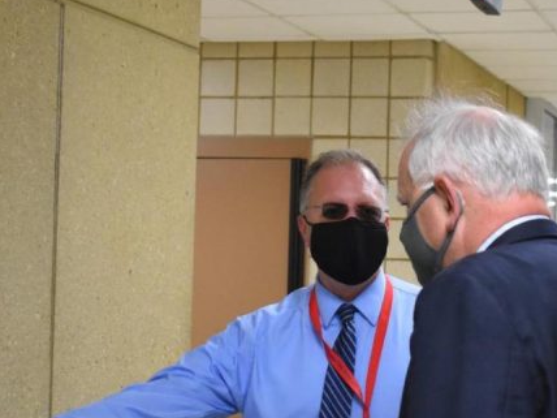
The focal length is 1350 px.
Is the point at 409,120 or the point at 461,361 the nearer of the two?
the point at 461,361

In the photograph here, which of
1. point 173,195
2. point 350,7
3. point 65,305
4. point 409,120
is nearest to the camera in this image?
point 409,120

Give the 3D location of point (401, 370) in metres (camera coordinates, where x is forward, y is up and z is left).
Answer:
(2.43, -0.29, -0.22)

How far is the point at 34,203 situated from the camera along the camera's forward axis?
10.2 ft

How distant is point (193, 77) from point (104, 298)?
87 centimetres

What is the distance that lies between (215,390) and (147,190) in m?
1.31

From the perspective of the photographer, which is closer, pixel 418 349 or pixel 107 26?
pixel 418 349

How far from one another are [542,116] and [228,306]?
2.98 meters

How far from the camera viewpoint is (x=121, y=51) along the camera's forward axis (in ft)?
11.7

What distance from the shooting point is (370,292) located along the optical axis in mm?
2550

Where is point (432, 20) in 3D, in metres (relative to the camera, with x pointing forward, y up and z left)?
(6.26, 0.87, -0.71)

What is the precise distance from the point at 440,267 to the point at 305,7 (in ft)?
14.4

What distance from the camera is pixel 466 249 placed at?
5.58 ft

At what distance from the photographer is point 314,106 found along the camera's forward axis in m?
6.85

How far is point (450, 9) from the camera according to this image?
19.7ft

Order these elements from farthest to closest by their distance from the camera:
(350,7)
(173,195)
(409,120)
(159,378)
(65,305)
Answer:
(350,7) > (173,195) > (65,305) > (159,378) > (409,120)

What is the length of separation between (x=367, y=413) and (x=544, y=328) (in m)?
0.90

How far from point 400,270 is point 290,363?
14.6 feet

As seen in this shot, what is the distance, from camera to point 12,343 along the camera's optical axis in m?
3.03

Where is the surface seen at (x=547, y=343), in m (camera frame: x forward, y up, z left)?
(1.52, -0.15, -0.30)

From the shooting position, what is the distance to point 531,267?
1568 mm

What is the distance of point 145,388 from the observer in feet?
8.02

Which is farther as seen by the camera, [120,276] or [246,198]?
[246,198]
